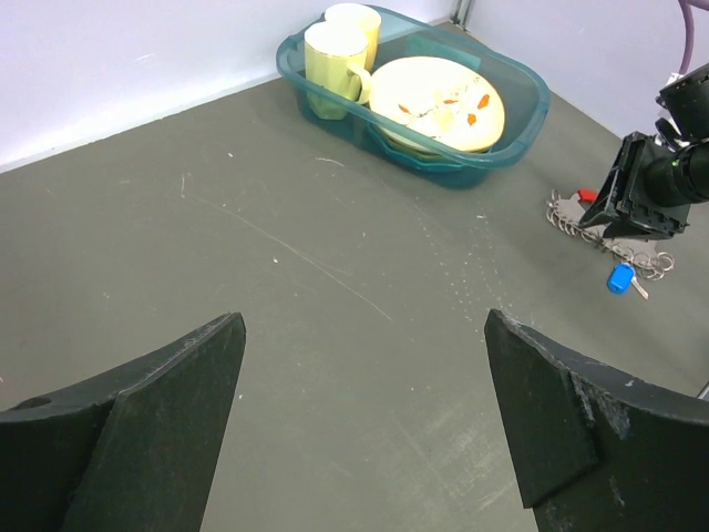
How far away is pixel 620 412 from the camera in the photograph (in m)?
0.07

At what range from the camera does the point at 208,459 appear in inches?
4.59

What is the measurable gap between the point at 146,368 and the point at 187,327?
1.254 feet

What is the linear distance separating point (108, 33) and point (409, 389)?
555mm

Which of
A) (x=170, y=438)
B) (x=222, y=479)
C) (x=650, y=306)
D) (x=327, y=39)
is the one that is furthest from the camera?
(x=327, y=39)

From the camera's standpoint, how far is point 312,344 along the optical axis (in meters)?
0.45

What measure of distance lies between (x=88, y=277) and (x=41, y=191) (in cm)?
15.3

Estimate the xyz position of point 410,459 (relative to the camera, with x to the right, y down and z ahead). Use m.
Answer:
(0.047, 0.179, 0.400)

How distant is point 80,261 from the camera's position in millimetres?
481

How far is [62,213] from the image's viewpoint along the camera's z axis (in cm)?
51.4

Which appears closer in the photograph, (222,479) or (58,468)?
(58,468)

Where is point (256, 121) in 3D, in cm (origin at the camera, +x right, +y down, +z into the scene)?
(-15.3, -21.4, 63.6)

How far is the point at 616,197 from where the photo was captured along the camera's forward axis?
48.0 cm

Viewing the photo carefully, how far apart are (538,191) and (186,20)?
53.7 cm

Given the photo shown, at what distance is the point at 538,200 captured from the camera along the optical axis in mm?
602

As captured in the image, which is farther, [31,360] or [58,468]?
[31,360]

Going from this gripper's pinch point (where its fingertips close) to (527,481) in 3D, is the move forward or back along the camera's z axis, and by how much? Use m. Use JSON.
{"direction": "back", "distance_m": 0.039}

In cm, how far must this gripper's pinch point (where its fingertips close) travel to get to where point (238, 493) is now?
30.3

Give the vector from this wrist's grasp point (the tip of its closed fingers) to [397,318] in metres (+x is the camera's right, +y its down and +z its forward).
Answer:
(0.040, 0.038, 0.330)

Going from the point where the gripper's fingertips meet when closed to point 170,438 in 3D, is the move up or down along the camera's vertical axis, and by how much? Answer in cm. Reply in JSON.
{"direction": "down", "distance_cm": 1.8}

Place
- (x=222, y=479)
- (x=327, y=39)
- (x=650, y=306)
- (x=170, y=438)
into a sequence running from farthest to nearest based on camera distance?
1. (x=327, y=39)
2. (x=650, y=306)
3. (x=222, y=479)
4. (x=170, y=438)

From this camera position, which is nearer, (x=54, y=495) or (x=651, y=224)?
(x=54, y=495)

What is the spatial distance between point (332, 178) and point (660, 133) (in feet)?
1.26

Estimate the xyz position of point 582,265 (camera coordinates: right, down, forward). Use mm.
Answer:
(282, -2, 546)

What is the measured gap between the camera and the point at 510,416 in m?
0.12

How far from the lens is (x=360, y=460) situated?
0.40 m

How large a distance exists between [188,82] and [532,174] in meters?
0.53
